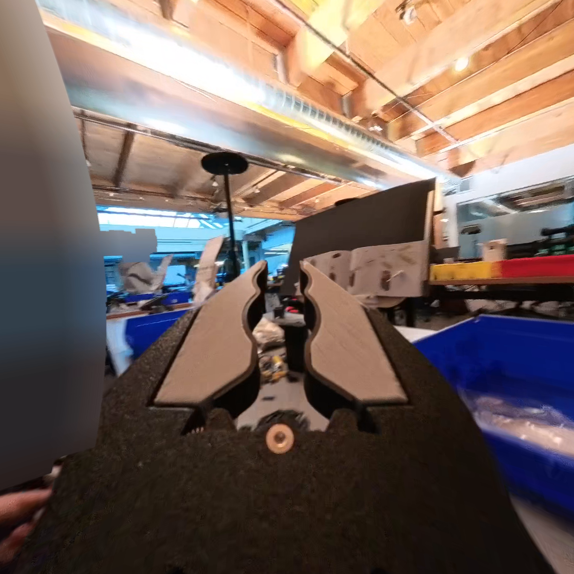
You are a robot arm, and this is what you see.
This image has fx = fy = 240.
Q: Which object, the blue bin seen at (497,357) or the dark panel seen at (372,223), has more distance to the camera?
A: the dark panel
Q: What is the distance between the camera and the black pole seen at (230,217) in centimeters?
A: about 215.3 cm
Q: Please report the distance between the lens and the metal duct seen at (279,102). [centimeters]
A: about 245.2 cm
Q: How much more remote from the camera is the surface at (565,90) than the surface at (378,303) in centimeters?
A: about 294.3 cm
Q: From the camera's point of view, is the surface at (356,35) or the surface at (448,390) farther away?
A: the surface at (356,35)
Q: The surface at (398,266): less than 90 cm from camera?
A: yes
